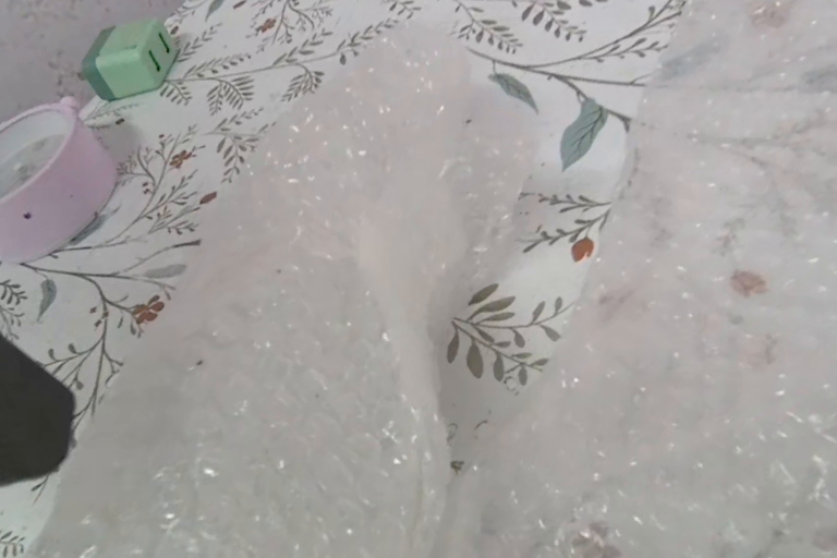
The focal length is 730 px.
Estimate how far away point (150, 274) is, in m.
0.35
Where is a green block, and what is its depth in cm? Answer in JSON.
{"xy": [126, 63], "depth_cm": 45.0}
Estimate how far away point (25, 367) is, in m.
0.13
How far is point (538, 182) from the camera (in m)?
0.29
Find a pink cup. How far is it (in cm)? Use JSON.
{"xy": [17, 167], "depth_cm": 40.4}
